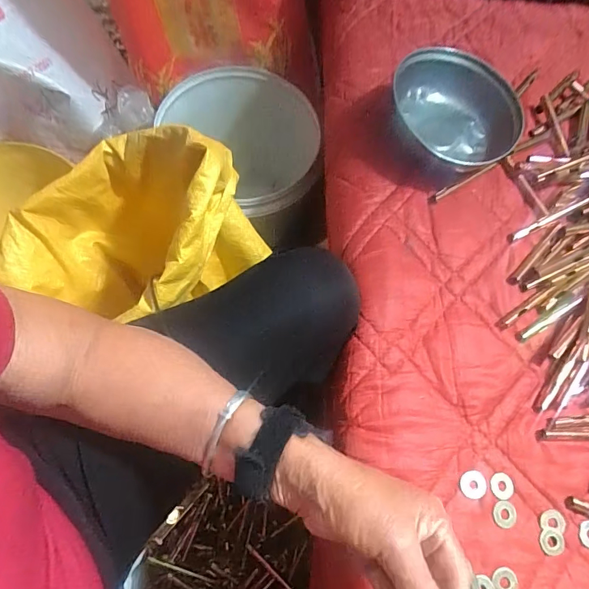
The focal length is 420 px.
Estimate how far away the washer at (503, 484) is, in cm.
36.7
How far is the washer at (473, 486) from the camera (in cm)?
36.2
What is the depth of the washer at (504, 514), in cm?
35.9
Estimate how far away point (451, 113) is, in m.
0.43
